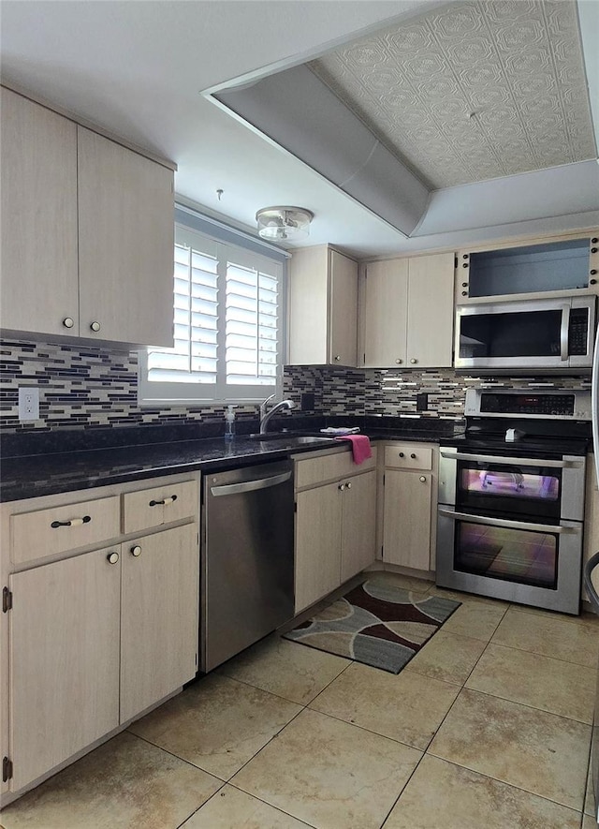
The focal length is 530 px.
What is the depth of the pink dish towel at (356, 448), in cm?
308.7
